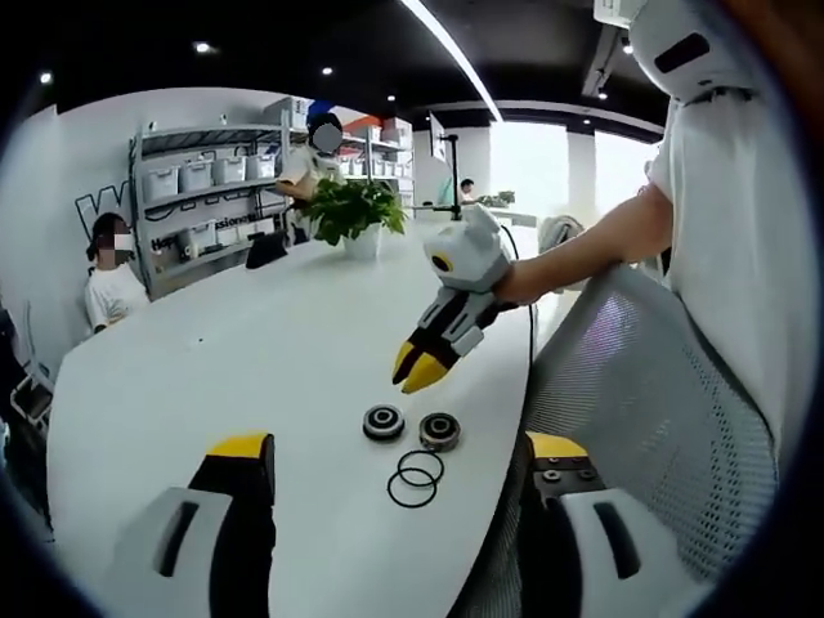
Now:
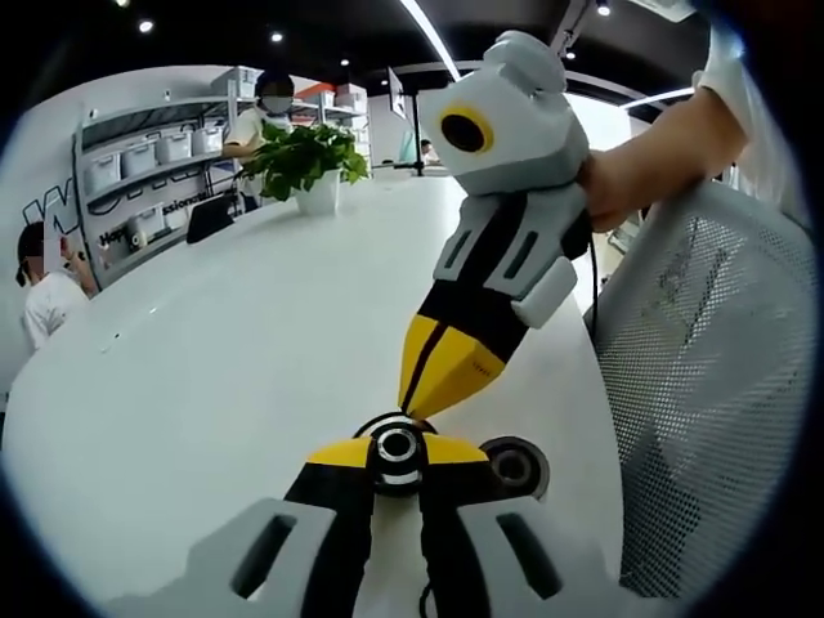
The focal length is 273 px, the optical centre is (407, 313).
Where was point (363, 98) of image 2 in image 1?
[408, 133]
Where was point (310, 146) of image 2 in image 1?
[358, 203]
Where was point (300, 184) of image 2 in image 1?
[348, 233]
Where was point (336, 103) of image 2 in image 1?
[383, 138]
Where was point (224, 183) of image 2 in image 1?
[273, 207]
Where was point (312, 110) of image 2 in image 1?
[359, 143]
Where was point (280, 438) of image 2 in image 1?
[332, 405]
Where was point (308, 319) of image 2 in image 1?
[352, 346]
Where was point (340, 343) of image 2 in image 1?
[371, 361]
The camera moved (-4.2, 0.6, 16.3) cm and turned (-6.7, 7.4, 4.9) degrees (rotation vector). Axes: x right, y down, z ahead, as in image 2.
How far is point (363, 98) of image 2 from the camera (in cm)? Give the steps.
In image 1: (408, 133)
Lens distortion: too large to triangulate
Depth: about 371.1 cm
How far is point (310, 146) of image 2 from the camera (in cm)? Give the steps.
In image 1: (358, 203)
Lens distortion: too large to triangulate
Depth: about 60.6 cm
